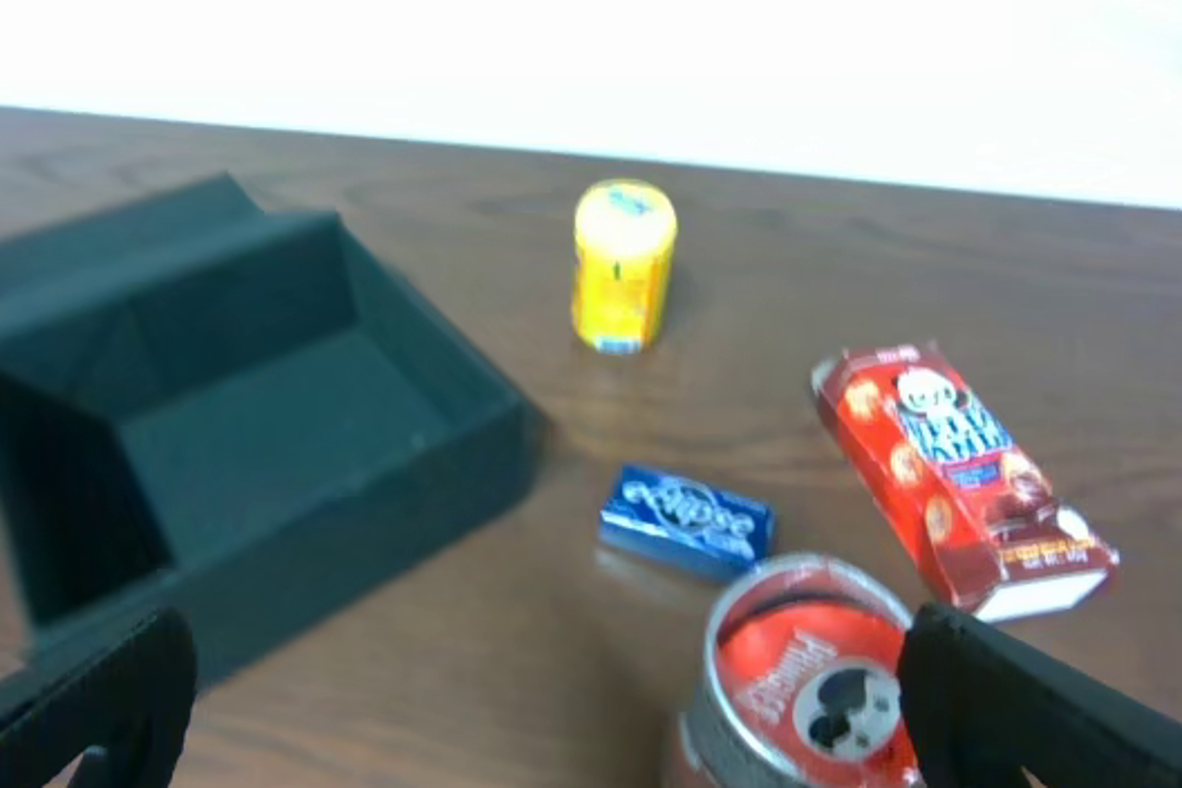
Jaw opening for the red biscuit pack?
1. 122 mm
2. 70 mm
2.
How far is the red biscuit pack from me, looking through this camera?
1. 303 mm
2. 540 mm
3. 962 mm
1.
